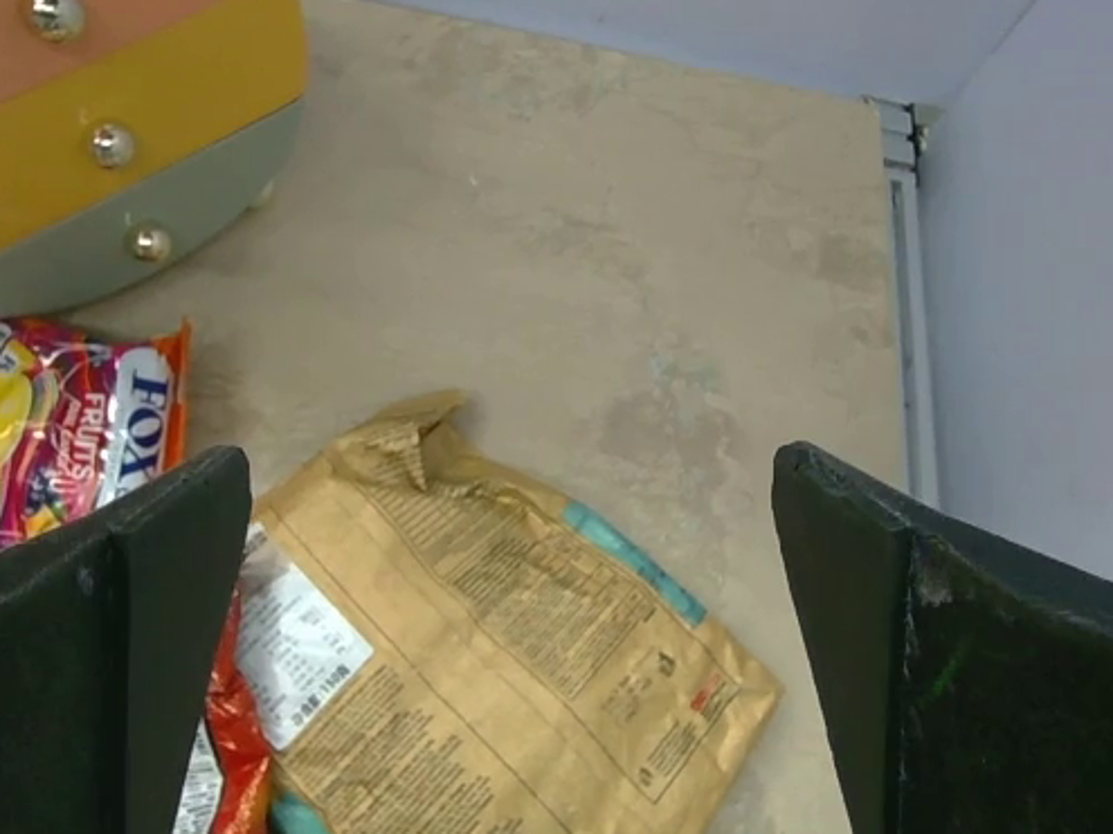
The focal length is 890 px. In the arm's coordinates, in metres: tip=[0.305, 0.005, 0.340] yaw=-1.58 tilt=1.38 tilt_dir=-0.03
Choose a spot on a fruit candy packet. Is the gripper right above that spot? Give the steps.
Fruit candy packet: at (23, 421)
Going straight down, the gripper lands at: (449, 691)
Gap right in the image ~ -0.215 m
Gap up in the image ~ 0.124 m
Image right, in the arm's axes = (cos(yaw), sin(yaw)) = (cos(-1.58), sin(-1.58)) = (-0.009, -1.000)
Image up, in the arm's axes = (-sin(yaw), cos(yaw)) = (1.000, -0.009)
Move = gap right * image right + gap up * image up = -0.215 * (-0.009, -1.000) + 0.124 * (1.000, -0.009) = (0.126, 0.214) m
Goal = tip + move = (0.305, 0.005) + (0.126, 0.214) = (0.431, 0.219) m
Distance to move = sqrt(0.126**2 + 0.214**2) = 0.248 m
Lined up (within 0.02 m)? 0.248 >= 0.02, so no
